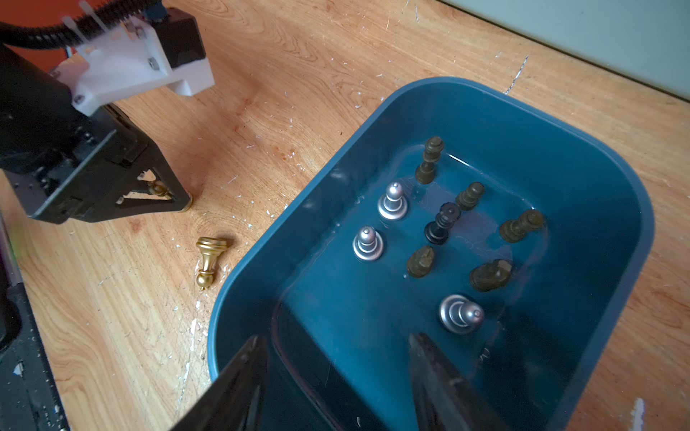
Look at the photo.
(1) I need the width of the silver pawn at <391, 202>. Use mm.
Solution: 24
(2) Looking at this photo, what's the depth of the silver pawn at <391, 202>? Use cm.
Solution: 20.3
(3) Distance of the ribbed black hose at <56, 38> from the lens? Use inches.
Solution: 5.0
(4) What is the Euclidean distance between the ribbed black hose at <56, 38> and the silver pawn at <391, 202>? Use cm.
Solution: 22.3
